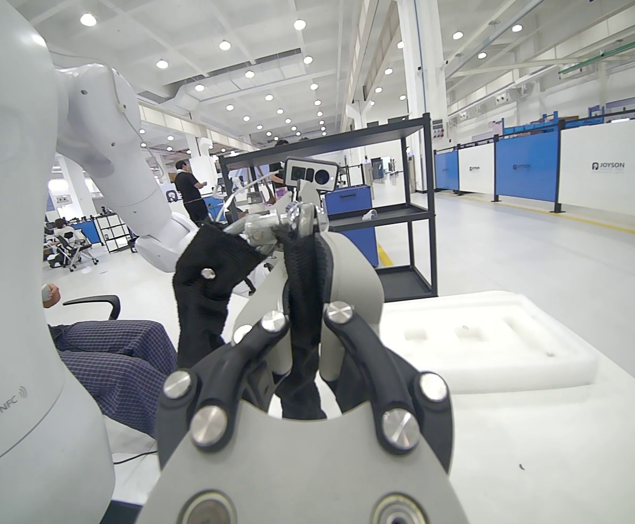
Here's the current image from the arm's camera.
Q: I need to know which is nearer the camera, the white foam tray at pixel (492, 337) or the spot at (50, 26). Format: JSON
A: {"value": "white foam tray at pixel (492, 337)"}
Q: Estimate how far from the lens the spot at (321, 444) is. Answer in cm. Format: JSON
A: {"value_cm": 6.0}
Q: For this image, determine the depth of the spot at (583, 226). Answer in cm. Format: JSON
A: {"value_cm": 237.0}
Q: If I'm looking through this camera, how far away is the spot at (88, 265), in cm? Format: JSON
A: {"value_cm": 417.9}
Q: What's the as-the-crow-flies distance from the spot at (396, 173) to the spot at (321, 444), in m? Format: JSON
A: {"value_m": 5.495}
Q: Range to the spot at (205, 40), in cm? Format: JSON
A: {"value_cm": 418.2}
